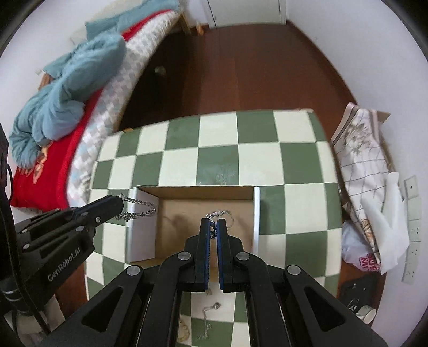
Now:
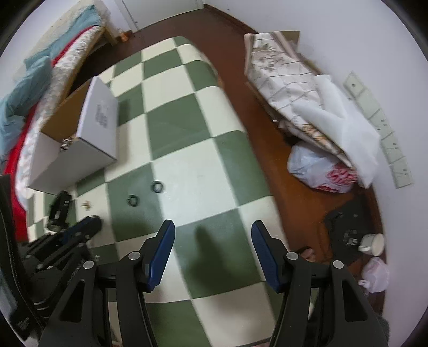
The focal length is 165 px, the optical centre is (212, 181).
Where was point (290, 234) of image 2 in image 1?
hidden
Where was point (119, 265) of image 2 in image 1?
on the gripper
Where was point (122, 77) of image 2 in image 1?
[255, 154]
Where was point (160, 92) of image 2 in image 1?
[301, 214]
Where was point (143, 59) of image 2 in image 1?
[279, 137]
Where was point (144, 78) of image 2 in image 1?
[284, 178]
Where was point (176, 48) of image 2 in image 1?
[315, 144]
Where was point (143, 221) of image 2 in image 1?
hidden
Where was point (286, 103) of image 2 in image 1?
[358, 191]
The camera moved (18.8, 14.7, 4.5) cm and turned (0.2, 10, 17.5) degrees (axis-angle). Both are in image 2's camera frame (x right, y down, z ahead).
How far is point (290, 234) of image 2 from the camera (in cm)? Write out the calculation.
Match in image 1: hidden, so can't triangulate
Estimated depth ≈ 53.6 cm
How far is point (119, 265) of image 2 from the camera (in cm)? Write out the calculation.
Match in image 1: it moves with the camera, so can't triangulate
Estimated depth ≈ 6.4 cm
